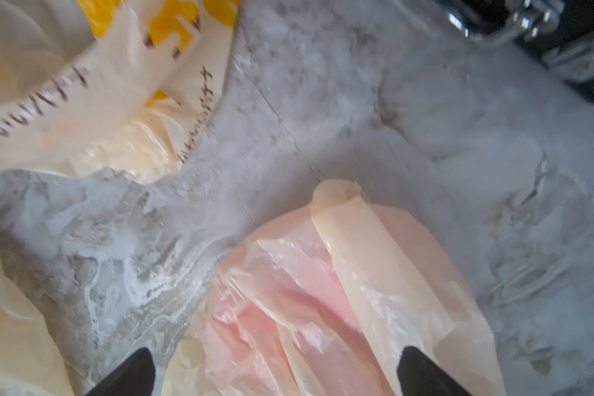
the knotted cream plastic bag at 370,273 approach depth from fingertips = 1.9 inches
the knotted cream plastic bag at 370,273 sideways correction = Right 1.9 inches
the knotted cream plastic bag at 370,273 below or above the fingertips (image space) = Above
